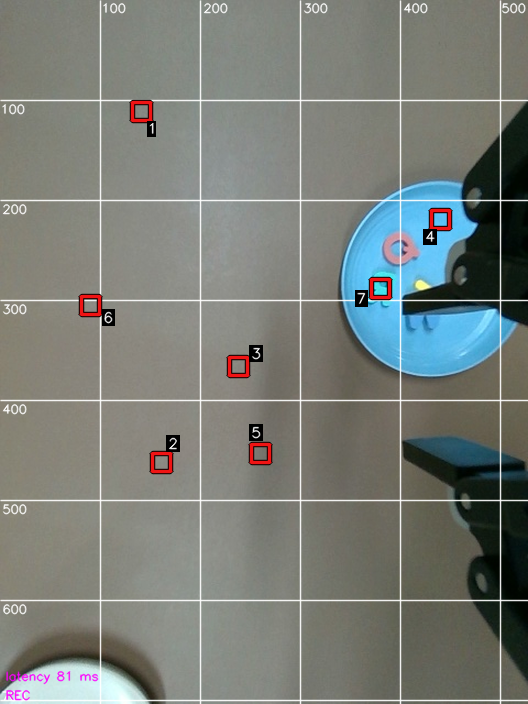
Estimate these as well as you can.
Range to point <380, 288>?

Roughly 0.446 meters.

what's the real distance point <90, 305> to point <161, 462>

Roughly 0.186 meters.

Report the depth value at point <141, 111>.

Roughly 0.420 meters.

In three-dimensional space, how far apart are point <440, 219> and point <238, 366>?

Roughly 0.263 meters.

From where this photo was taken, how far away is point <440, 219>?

Roughly 0.442 meters.

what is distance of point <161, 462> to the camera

Roughly 0.469 meters.

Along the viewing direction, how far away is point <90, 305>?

Roughly 0.443 meters.

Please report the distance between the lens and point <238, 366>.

Roughly 0.459 meters.

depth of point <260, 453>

Roughly 0.473 meters.

